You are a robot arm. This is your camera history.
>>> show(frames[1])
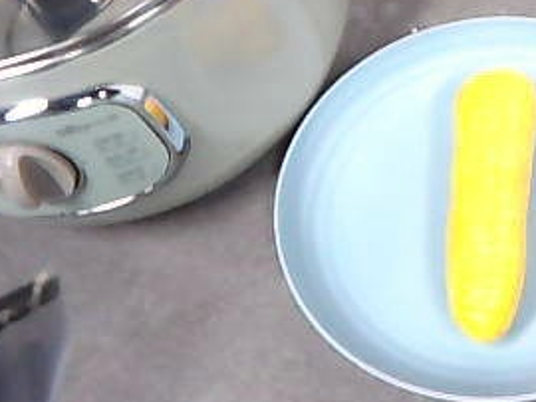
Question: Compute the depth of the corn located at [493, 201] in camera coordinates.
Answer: ~377 mm

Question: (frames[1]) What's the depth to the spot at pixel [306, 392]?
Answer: ~401 mm

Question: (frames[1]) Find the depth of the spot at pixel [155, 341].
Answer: ~438 mm

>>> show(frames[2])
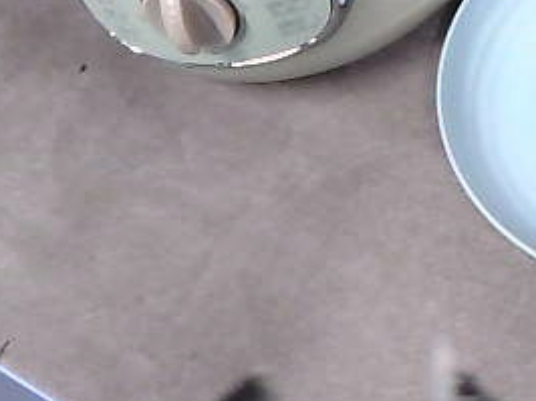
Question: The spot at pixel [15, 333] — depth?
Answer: ~449 mm

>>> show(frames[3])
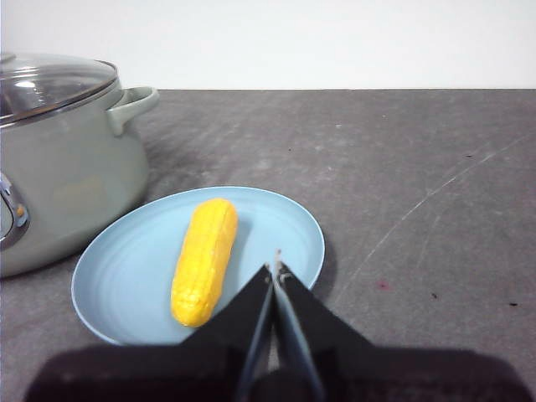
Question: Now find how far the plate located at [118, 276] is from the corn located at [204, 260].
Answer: ~89 mm

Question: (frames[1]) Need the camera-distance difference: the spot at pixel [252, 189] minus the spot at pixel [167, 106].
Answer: ~77 mm

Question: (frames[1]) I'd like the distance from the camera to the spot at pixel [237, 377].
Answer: ~415 mm

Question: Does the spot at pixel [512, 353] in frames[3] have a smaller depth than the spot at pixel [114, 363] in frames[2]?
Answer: Yes

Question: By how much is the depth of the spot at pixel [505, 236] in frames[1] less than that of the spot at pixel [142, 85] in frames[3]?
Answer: 472 mm

